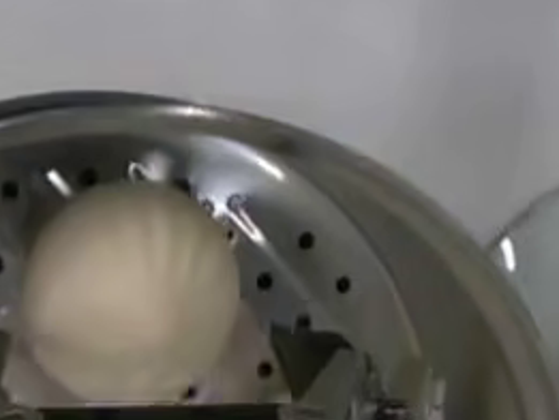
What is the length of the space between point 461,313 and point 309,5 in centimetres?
23.8

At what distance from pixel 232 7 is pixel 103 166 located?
0.640ft

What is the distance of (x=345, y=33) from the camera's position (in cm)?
43.8

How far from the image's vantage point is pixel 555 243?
523mm

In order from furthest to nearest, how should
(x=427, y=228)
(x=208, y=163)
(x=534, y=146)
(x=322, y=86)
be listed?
(x=534, y=146) → (x=322, y=86) → (x=208, y=163) → (x=427, y=228)

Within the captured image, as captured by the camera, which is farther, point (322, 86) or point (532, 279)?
point (532, 279)

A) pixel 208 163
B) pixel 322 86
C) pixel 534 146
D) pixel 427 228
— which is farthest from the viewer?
pixel 534 146

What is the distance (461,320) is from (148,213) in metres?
0.111

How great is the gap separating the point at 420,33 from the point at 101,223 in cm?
29.9

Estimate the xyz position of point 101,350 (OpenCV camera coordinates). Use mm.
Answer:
(-55, 44, 214)

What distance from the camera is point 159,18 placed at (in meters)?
0.392

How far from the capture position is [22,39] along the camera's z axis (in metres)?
0.363

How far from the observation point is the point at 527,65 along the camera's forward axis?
492 mm

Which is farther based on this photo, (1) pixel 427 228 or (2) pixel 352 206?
(2) pixel 352 206

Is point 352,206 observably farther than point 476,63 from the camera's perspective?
No

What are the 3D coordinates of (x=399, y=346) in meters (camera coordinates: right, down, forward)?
(0.045, 0.054, 0.299)

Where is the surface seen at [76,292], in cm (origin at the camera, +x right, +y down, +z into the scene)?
(-6.3, 2.6, 21.2)

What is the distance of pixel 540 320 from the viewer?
531mm

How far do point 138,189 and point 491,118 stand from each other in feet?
1.031

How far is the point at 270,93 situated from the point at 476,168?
15.1 cm

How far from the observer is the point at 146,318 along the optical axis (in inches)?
8.28

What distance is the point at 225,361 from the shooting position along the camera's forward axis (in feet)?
0.902

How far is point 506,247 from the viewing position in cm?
50.8
